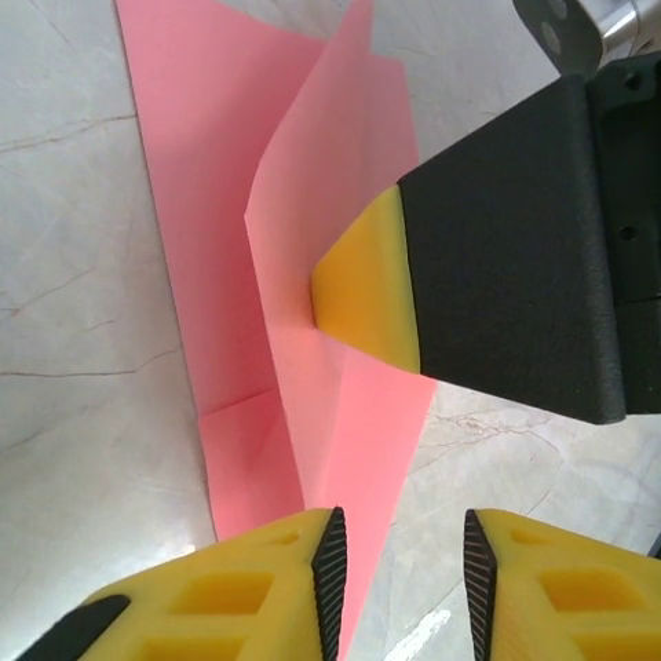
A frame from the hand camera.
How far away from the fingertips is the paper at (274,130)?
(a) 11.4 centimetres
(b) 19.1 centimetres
(a) 11.4 centimetres
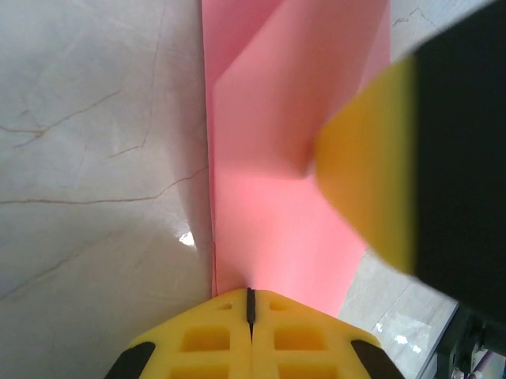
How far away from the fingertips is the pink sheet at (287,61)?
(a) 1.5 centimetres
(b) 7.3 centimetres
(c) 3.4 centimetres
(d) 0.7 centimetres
(b) 7.3 centimetres
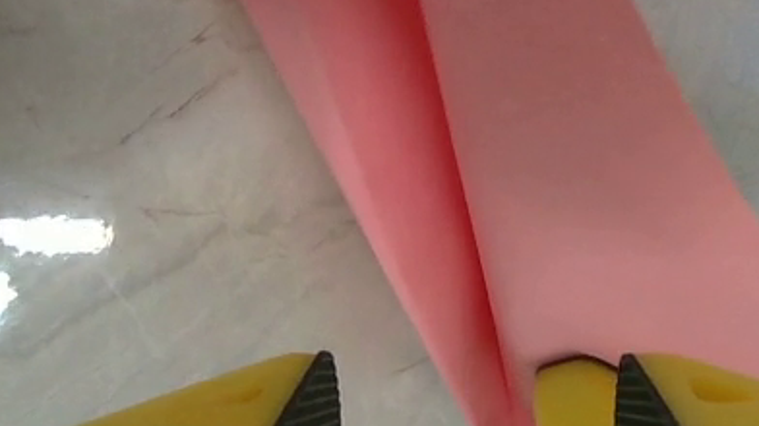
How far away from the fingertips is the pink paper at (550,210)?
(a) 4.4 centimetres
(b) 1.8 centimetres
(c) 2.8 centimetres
(a) 4.4 centimetres
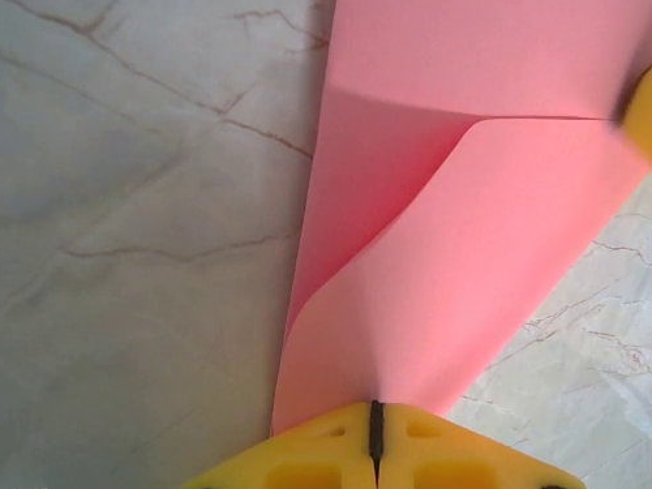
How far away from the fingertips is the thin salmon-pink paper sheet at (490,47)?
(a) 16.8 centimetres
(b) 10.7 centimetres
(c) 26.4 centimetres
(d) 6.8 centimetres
(d) 6.8 centimetres
